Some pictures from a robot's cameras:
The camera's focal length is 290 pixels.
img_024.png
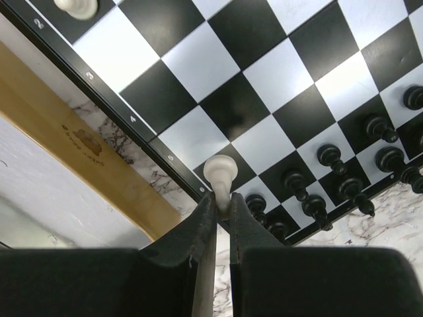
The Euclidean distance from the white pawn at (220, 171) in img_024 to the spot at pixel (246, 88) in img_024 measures 2.2 in.
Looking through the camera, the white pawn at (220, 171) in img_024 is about 5.8 in away.
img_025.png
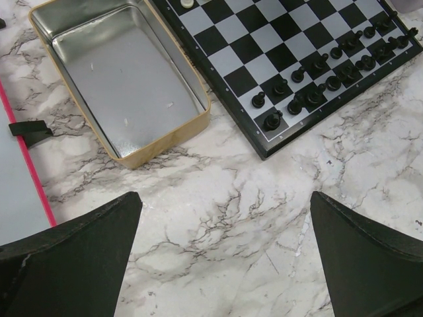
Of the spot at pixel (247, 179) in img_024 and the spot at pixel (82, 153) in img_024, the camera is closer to the spot at pixel (82, 153) in img_024.
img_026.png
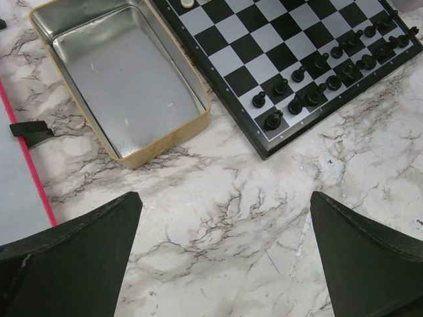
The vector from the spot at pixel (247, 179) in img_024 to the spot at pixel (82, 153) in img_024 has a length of 4.1 in.
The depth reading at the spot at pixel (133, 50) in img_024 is 6.2 in.
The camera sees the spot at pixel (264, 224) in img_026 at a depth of 12.9 in.
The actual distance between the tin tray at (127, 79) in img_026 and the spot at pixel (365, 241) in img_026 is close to 13.1 in.
